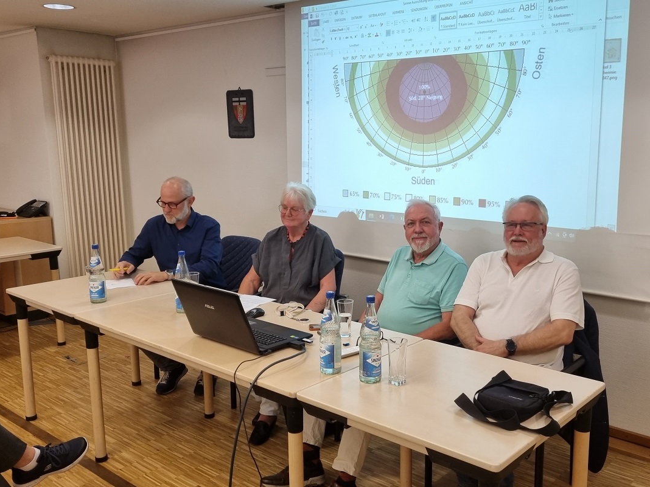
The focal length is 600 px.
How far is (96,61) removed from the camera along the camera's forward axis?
17.0ft

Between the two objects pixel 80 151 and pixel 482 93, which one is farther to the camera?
pixel 80 151

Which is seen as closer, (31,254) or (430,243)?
(430,243)

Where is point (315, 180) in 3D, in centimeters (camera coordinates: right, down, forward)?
(-6, -41, 391)

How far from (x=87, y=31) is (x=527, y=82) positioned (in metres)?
3.85

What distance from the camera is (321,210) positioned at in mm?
3899

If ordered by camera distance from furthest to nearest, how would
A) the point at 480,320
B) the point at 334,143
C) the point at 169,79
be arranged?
the point at 169,79, the point at 334,143, the point at 480,320

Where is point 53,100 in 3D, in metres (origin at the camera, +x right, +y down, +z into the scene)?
(-2.25, -1.19, 4.98)

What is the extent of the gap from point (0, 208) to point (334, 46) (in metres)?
3.77

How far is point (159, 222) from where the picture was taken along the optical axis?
3.52m

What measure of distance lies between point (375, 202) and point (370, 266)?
1.39ft

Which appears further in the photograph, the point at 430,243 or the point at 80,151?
the point at 80,151

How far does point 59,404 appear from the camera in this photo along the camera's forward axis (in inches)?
134

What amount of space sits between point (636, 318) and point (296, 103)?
239 centimetres

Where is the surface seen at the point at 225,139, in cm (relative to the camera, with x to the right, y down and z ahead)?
(-77, -80, 461)

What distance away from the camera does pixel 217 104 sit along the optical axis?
463 centimetres

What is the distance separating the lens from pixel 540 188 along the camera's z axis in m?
2.90

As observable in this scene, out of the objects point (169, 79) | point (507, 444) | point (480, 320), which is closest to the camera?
point (507, 444)

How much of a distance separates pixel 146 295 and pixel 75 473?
86 cm

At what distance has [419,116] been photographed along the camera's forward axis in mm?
3342

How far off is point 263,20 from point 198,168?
1324 millimetres

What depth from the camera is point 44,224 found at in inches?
198

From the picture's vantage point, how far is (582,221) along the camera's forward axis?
2.79 meters
